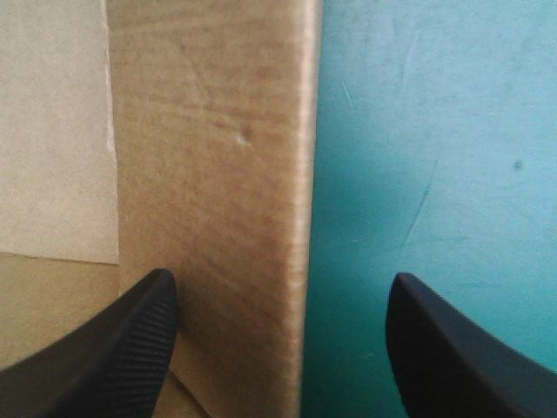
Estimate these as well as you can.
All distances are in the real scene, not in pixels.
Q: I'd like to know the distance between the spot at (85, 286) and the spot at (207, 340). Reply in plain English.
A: Somewhere around 10.1cm.
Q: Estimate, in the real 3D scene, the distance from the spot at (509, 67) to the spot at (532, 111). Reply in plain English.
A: ~2.0cm
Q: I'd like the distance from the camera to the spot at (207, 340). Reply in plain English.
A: Depth: 12.2cm.
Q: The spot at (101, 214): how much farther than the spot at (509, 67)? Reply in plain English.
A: Around 3.2cm deeper.
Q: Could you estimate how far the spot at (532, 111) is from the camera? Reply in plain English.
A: 17.3cm or so.
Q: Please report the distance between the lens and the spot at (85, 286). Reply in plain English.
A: Roughly 19.7cm from the viewpoint.
